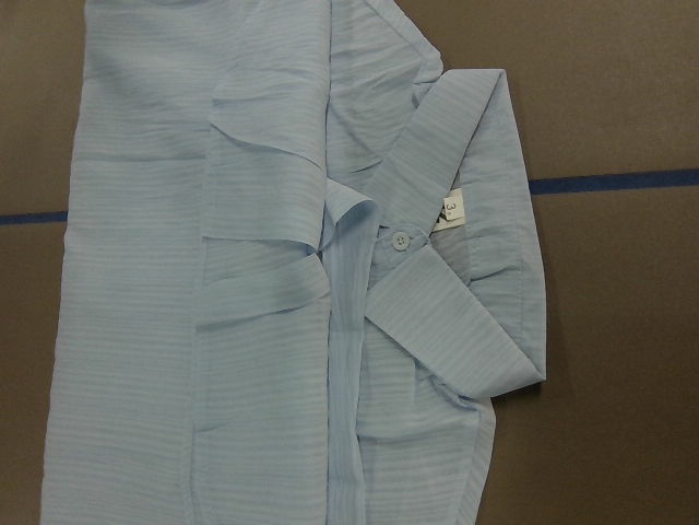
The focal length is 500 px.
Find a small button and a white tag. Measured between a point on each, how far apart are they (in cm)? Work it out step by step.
Small button: pixel (401, 240), depth ≈ 33.2 cm
White tag: pixel (452, 216), depth ≈ 32.4 cm
Offset across the image ≈ 3.5 cm
Depth offset = 33.2 - 32.4 = 0.8 cm
Distance = √(offset across the image² + depth offset²) = √(3.5² + 0.8²) = 3.6 cm
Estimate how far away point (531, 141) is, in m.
0.320
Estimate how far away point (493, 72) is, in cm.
33.2
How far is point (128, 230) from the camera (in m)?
0.414
